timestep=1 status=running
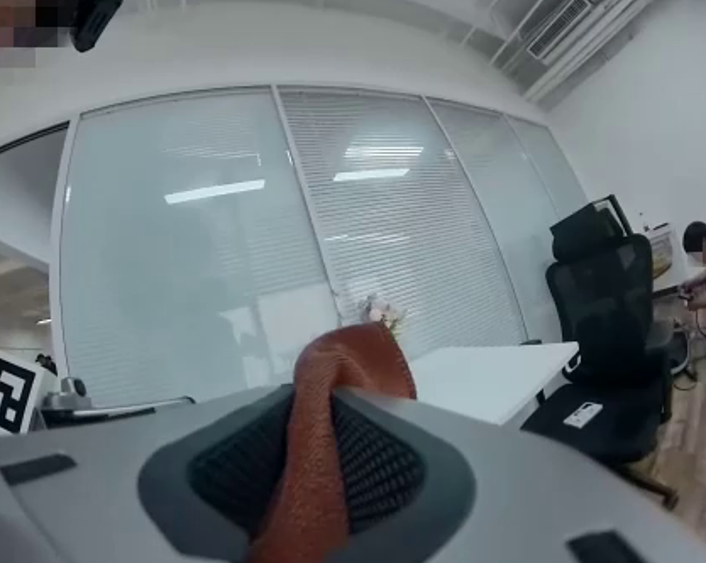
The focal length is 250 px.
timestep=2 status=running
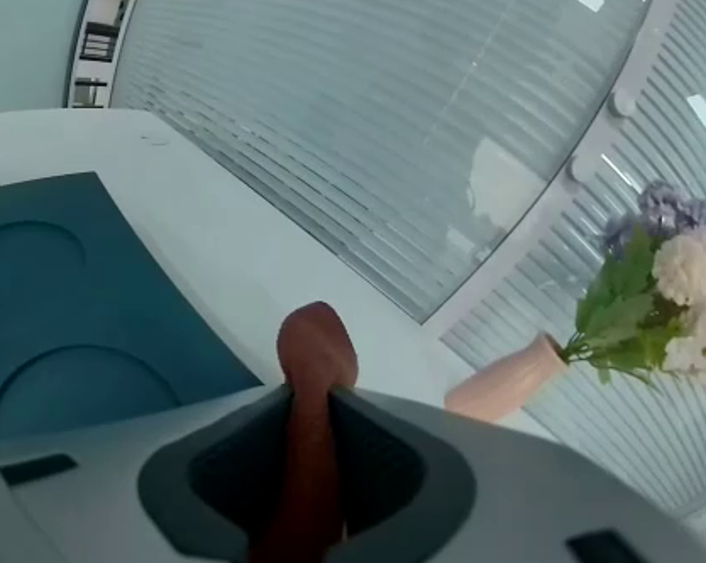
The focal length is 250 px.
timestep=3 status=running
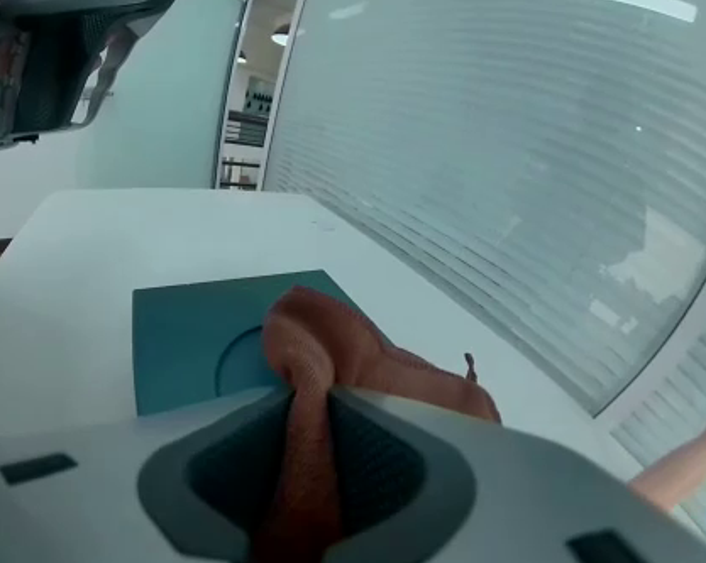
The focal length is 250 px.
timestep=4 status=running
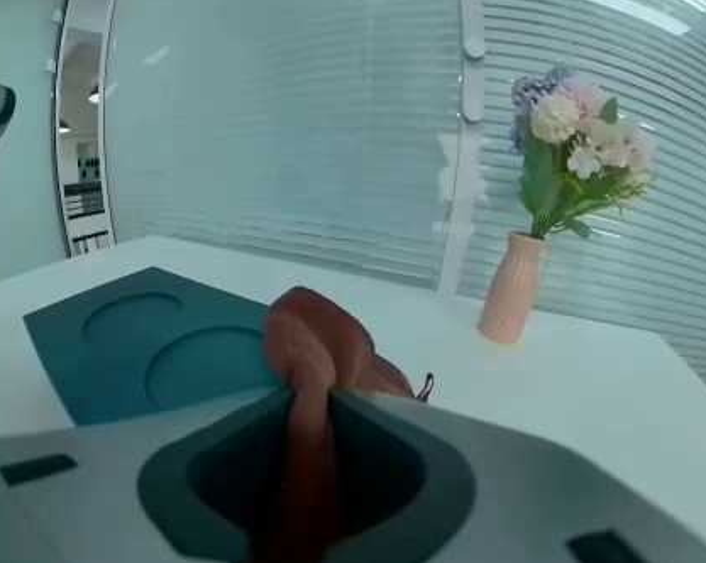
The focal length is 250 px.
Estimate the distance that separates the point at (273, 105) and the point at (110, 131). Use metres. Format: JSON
{"value_m": 0.713}
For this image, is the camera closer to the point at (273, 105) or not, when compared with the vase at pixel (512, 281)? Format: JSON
{"value": false}
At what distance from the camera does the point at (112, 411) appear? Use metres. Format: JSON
{"value_m": 0.088}
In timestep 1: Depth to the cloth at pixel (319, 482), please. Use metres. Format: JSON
{"value_m": 0.092}
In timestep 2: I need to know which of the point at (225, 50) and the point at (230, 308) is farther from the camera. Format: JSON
{"value": "point at (225, 50)"}
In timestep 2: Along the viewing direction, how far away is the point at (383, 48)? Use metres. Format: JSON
{"value_m": 0.265}
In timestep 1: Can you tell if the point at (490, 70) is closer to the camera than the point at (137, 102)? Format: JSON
{"value": false}
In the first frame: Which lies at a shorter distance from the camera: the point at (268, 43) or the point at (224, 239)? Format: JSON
{"value": "point at (224, 239)"}
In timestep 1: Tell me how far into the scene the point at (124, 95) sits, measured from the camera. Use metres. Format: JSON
{"value_m": 0.836}
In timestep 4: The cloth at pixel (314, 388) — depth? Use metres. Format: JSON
{"value_m": 0.107}
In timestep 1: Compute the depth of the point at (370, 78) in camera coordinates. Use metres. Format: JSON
{"value_m": 1.517}
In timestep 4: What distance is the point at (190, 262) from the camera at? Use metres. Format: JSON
{"value_m": 0.447}
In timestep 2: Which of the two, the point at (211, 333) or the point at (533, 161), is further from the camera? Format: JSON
{"value": "point at (533, 161)"}
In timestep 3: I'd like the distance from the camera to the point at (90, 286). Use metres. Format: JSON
{"value_m": 0.180}
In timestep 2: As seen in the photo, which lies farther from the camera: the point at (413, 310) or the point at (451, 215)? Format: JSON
{"value": "point at (413, 310)"}
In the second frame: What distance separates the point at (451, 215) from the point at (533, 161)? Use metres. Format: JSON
{"value_m": 0.123}
